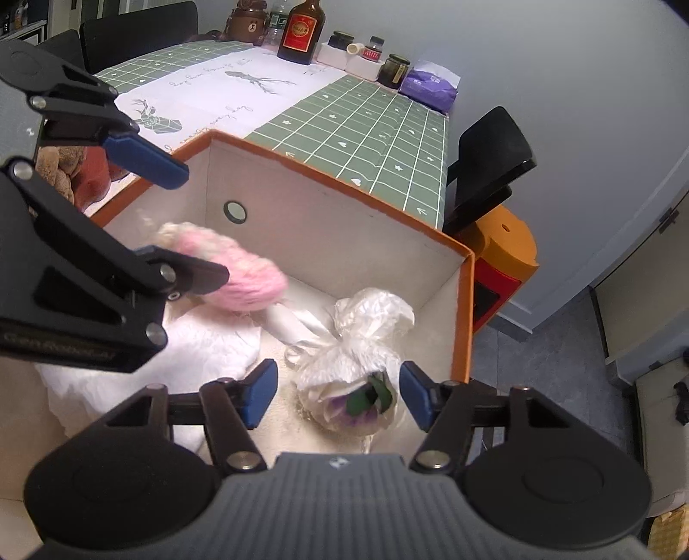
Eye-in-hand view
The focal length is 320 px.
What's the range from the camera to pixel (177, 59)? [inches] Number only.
21.3
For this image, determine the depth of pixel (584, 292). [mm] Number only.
1988
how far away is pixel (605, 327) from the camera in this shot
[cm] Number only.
178.1
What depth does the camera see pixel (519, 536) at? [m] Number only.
0.033
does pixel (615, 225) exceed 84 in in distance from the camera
no
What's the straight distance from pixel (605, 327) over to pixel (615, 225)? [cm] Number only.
140.8
